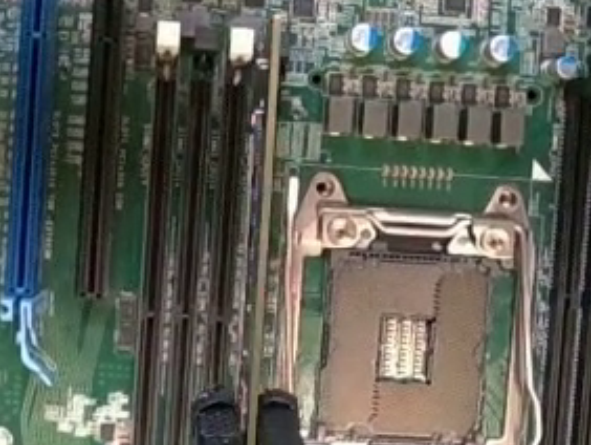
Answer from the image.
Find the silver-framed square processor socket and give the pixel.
418,341
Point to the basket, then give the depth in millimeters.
not found
